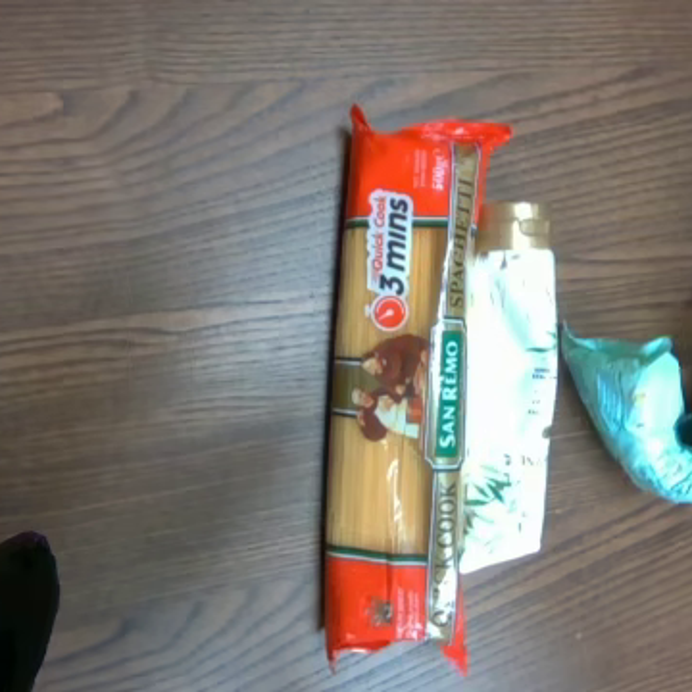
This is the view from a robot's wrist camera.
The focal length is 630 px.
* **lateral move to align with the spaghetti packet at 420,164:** 2.5 centimeters to the right
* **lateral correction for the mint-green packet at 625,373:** right
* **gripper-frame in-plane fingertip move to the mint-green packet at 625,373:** 14.8 centimeters to the right, then 10.3 centimeters down
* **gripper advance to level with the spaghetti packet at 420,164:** 27.2 centimeters
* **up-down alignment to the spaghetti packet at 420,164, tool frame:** 1.3 centimeters up
